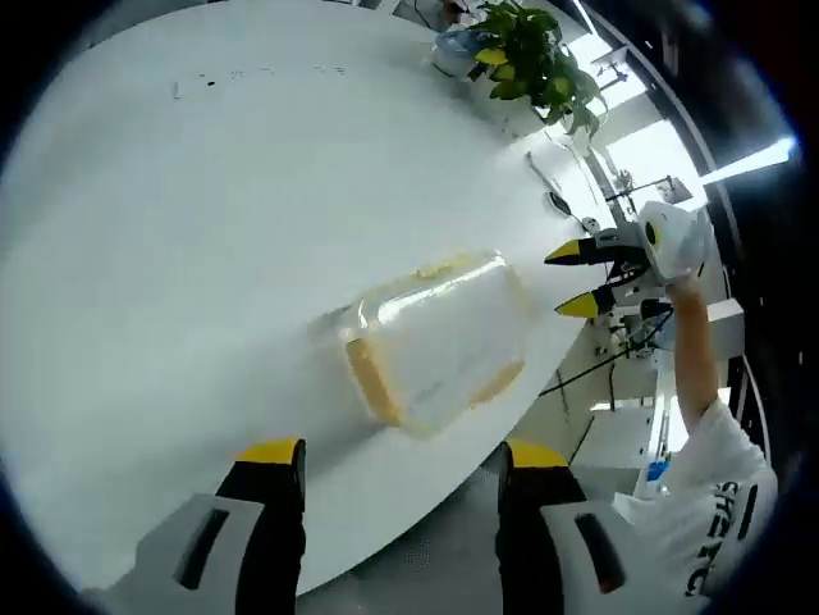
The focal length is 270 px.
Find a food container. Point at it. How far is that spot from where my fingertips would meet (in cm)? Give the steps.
Where the fingertips would meet: at (401, 422), depth ≈ 12.4 cm
Food container: at (433, 338), depth ≈ 18.5 cm
Forward = object depth - fingertip depth = 18.5 - 12.4 = 6.1 cm
Right of the fingertips ≈ 2.1 cm
Down from the fingertips ≈ -3.6 cm
Total distance = √(forward² + right² + down²) = √(6.1² + 2.1² + (-3.6)²) = 7.4 cm
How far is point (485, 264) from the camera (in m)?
0.24
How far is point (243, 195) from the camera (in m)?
0.20
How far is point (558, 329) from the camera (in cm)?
45.2
